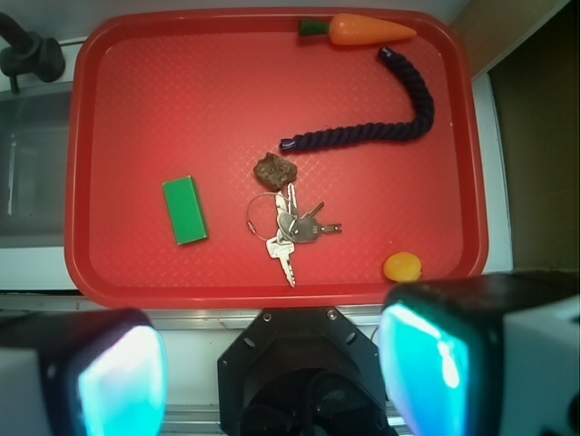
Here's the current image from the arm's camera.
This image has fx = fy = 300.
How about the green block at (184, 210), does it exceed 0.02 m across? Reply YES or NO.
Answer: YES.
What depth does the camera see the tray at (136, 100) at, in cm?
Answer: 31.3 cm.
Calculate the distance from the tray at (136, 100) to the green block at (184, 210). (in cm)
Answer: 13.4 cm.
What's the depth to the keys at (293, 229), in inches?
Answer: 11.8 in.
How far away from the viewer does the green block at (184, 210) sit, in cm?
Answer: 29.7 cm.
